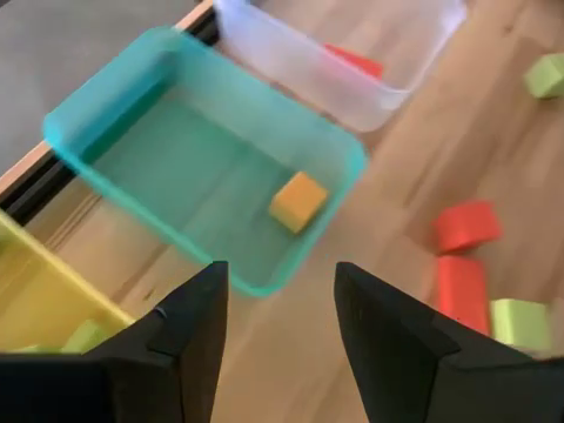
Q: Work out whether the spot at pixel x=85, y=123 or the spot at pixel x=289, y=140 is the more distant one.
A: The spot at pixel x=289, y=140.
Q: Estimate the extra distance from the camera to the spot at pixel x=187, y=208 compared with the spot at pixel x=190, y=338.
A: Roughly 9.0 in.
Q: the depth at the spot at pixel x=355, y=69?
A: Roughly 11.3 in.
